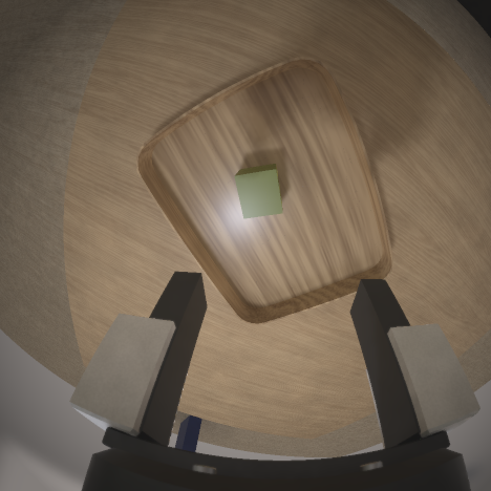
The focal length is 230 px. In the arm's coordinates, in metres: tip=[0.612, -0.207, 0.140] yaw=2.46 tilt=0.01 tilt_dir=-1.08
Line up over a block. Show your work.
Block: pixel (259, 191)
Where the gripper would land: (278, 204)
Offset right in the picture ≈ -0.016 m
Offset up in the picture ≈ 0.022 m
Picture right, in the arm's axes = (cos(yaw), sin(yaw)) = (cos(2.46), sin(2.46)) = (-0.777, 0.630)
Picture up, in the arm's axes = (-sin(yaw), cos(yaw)) = (-0.630, -0.777)
Move = offset right × picture right + offset up × picture up = -0.016 × (-0.777, 0.630) + 0.022 × (-0.630, -0.777) = (-0.001, -0.027) m
Target = tip + move = (0.612, -0.207) + (-0.001, -0.027) = (0.611, -0.234) m
Length of the move = √((-0.001)² + (-0.027)²) = 0.027 m
Lined up before moving (within 0.02 m)? 0.027 ≥ 0.02, so no
